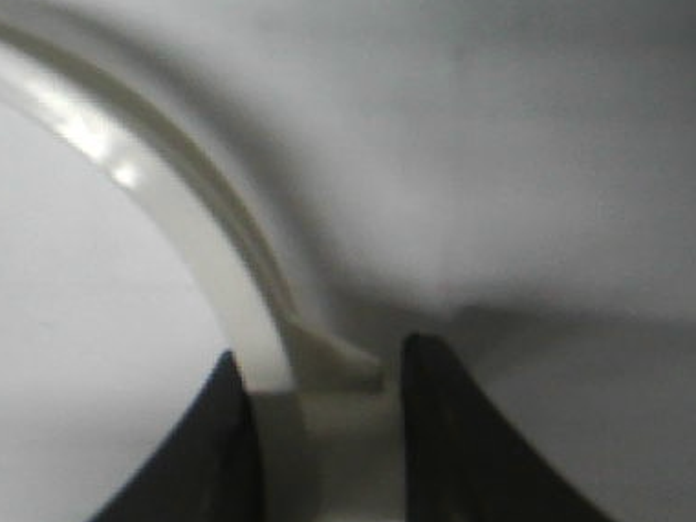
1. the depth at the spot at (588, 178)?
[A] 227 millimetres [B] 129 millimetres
B
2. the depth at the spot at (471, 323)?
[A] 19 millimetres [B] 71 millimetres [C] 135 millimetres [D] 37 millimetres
C
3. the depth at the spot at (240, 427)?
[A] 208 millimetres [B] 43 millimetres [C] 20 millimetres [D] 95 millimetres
D
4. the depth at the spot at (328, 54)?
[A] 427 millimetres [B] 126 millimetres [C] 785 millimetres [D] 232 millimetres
B
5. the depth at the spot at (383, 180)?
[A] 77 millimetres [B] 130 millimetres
B
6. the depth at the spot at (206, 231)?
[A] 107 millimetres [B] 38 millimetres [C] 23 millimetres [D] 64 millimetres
A
